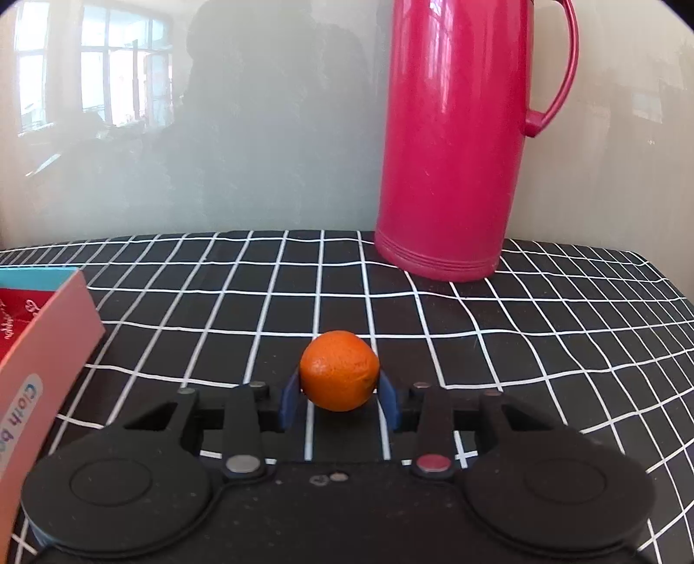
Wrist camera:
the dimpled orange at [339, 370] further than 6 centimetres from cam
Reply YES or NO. YES
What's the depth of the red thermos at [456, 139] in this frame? 22 centimetres
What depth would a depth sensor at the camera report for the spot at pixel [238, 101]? 30 centimetres
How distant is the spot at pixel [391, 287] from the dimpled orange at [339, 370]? 15 centimetres
